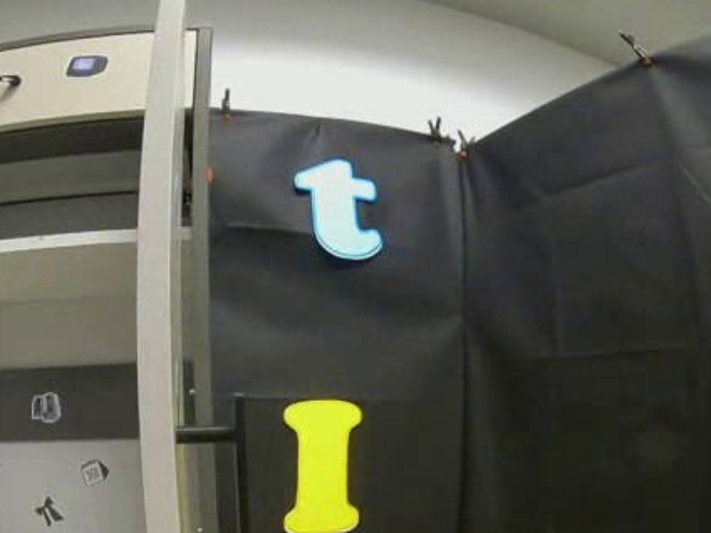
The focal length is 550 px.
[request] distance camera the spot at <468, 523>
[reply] 1055 mm
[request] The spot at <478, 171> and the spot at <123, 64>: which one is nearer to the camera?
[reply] The spot at <123, 64>
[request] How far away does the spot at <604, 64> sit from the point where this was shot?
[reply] 2714 mm
